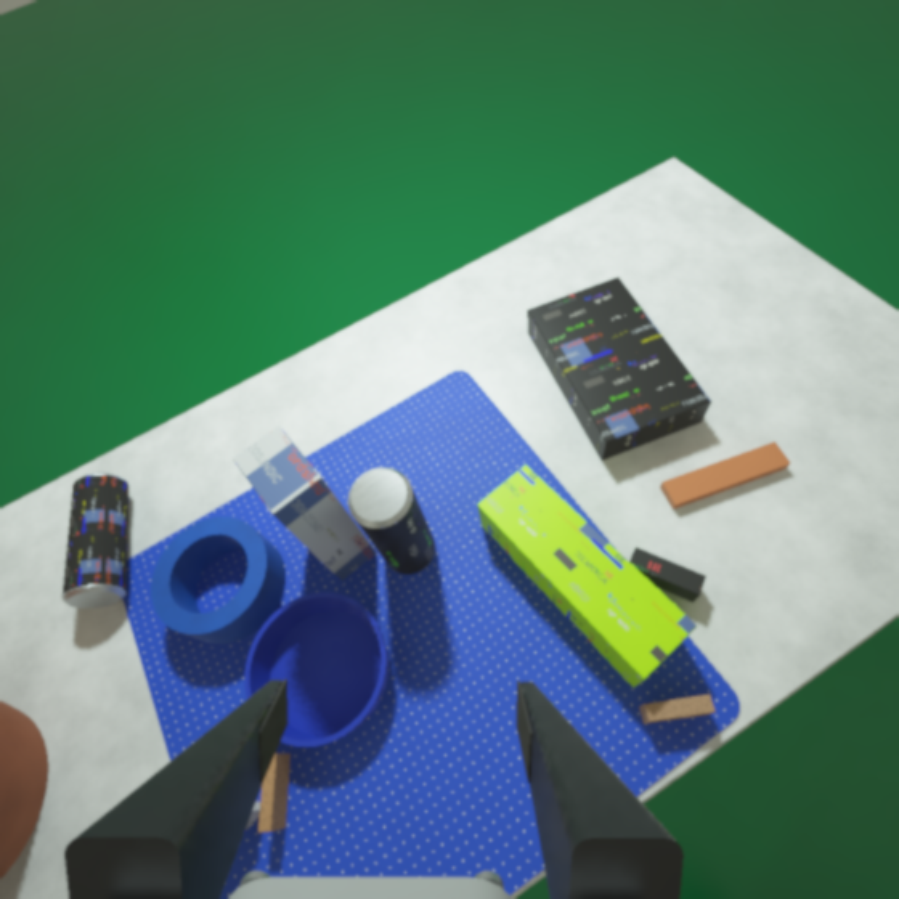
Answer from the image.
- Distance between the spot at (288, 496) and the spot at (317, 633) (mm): 184 mm
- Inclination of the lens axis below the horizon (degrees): 60 deg
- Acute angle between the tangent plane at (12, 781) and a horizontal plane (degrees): 79 deg
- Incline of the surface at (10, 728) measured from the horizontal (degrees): 78 deg
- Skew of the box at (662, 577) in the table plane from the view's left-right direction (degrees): 28 deg
